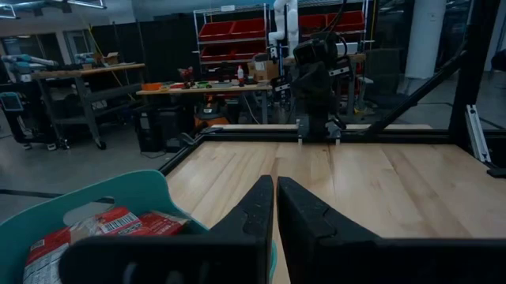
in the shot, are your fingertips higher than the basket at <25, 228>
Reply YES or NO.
YES
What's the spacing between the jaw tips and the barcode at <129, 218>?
23.7 centimeters
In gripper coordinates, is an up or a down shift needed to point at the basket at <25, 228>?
down
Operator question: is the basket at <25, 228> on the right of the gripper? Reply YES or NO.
NO
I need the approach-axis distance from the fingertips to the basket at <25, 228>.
13.9 centimeters
